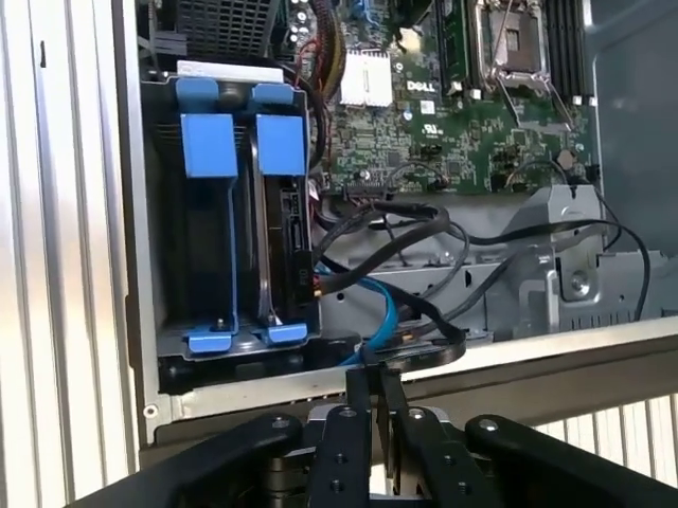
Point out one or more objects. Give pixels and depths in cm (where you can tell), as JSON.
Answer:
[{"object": "light blue wire", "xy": [392, 313]}, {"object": "green motherboard", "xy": [456, 116], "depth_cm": 36.8}, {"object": "disk", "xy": [281, 229], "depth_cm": 18.5}]

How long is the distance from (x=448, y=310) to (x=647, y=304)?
176 mm

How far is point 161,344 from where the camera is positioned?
167 millimetres

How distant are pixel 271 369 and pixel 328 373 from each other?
0.077 ft

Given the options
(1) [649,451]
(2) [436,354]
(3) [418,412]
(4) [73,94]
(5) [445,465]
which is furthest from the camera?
(1) [649,451]

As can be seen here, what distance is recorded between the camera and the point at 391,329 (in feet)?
0.625

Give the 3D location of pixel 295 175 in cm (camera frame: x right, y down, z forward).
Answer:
(-1.9, -3.7, 18.4)

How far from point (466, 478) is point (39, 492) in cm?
32.0

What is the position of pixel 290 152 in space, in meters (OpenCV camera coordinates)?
(-0.021, -0.046, 0.183)

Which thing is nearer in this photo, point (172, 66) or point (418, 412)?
point (418, 412)

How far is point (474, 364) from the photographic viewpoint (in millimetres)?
196

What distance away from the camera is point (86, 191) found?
0.988 feet

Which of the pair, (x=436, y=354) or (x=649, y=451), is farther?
(x=649, y=451)

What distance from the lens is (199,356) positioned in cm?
17.0

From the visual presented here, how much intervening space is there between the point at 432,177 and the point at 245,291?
21.5cm

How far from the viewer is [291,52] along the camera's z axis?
32.2cm

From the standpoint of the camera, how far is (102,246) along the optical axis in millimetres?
303

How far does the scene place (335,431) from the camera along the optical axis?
0.102 m
